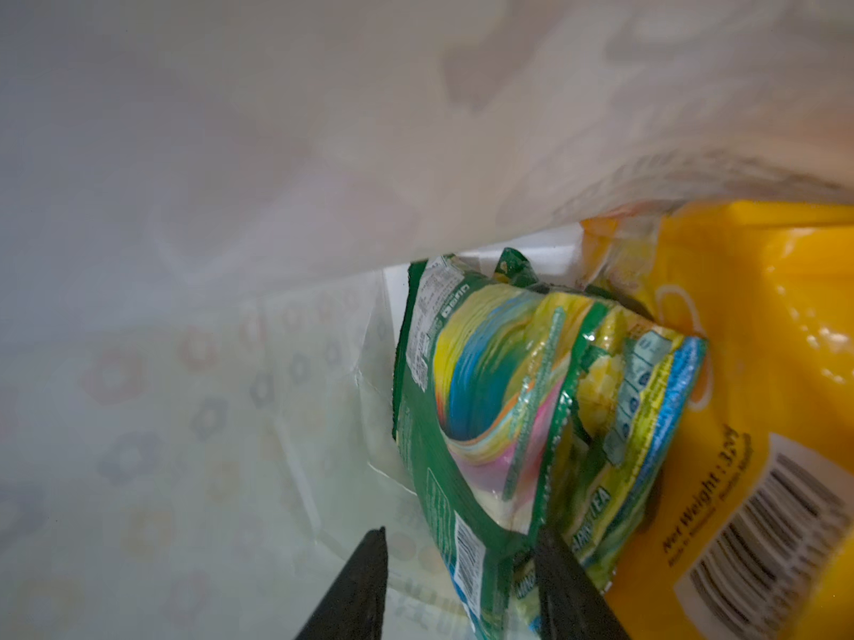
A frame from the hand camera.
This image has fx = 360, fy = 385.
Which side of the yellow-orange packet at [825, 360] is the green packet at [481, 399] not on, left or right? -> right
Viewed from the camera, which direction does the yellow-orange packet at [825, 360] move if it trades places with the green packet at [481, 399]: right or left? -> left
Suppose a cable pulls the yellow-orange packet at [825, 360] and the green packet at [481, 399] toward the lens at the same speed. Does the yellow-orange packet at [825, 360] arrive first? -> yes
